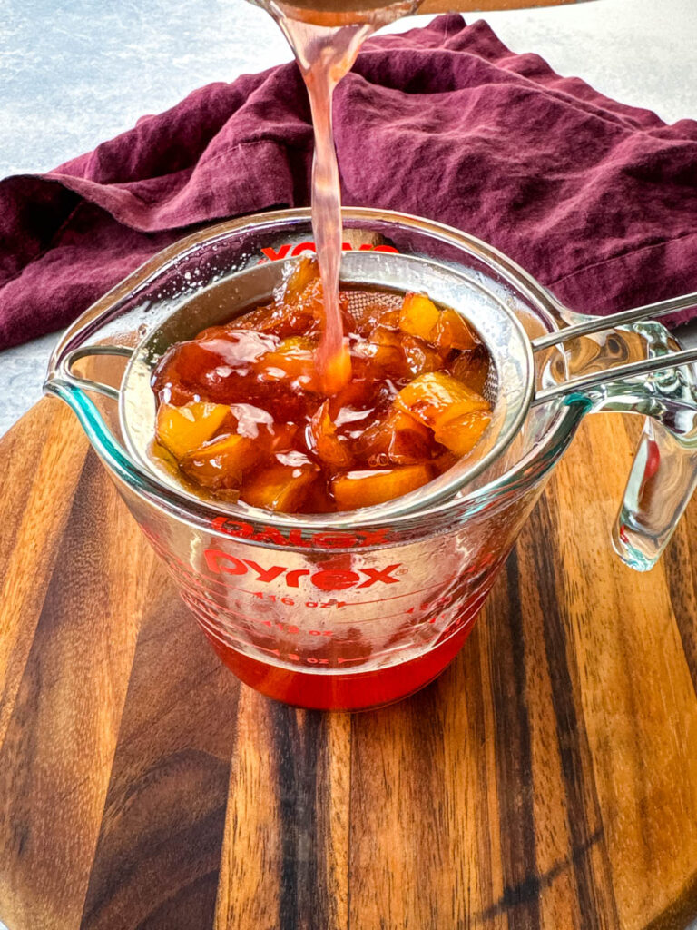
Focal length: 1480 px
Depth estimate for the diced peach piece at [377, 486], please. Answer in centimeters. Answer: Its depth is about 35 centimeters.
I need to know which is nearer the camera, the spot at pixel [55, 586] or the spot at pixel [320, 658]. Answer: The spot at pixel [320, 658] is nearer the lens.
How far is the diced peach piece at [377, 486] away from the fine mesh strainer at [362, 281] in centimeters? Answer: roughly 8 centimeters
